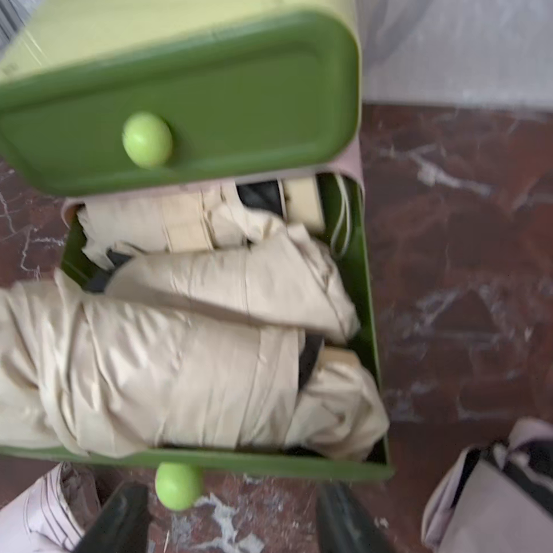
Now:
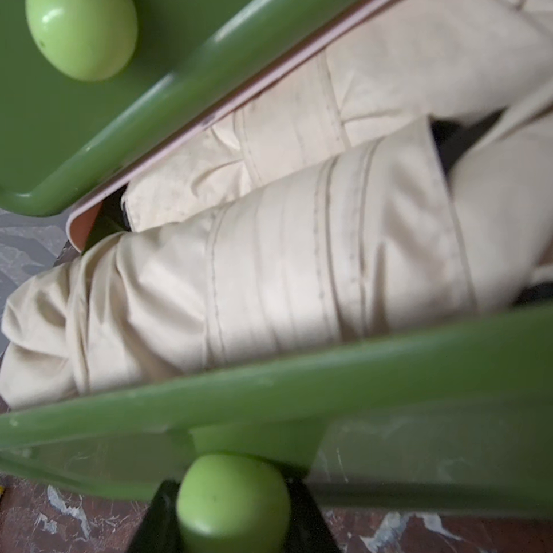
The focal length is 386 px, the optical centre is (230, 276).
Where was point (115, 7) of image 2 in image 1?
[166, 150]
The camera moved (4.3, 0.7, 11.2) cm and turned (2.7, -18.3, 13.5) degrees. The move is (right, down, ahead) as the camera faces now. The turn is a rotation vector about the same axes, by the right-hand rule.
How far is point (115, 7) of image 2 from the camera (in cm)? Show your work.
In image 1: (166, 150)
Lens distortion: small, but non-square pixels can throw off triangulation
Depth ≈ 8.3 cm
